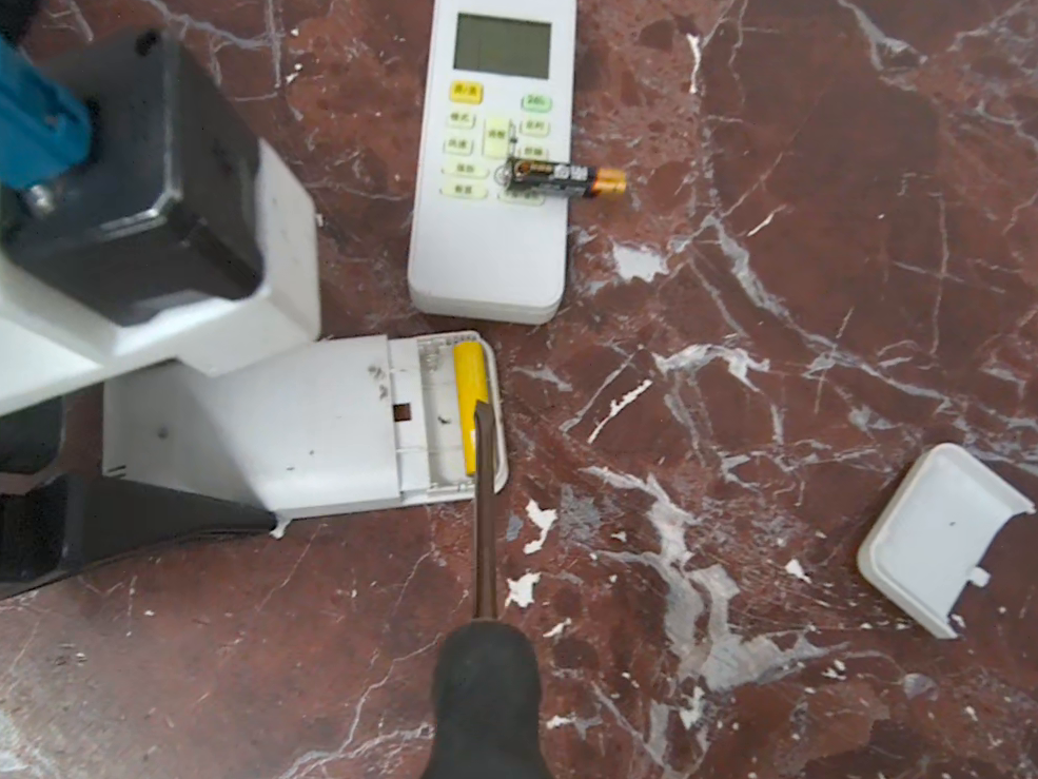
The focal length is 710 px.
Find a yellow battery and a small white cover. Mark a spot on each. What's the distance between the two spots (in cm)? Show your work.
Yellow battery: at (473, 375), depth ≈ 24.0 cm
Small white cover: at (951, 507), depth ≈ 24.6 cm
Offset in the image plane ≈ 17.0 cm
Depth offset = 24.6 − 24.0 = 0.6 cm
Distance = √(offset in the image plane² + depth offset²) = √(17.0² + 0.6²) = 17.0 cm
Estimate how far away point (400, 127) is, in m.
0.28
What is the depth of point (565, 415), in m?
0.25
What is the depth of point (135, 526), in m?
0.18
